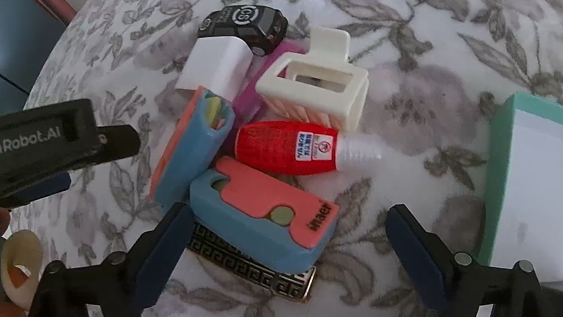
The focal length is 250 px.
<question>Which has the larger depth value, the teal box or the black toy car?</question>
<answer>the black toy car</answer>
<question>How long is the red bottle at its longest point, in cm? Round it.</question>
<answer>7 centimetres</answer>
<question>From the camera, how far is the coral-blue case, in cm? Round it.</question>
<answer>10 centimetres</answer>
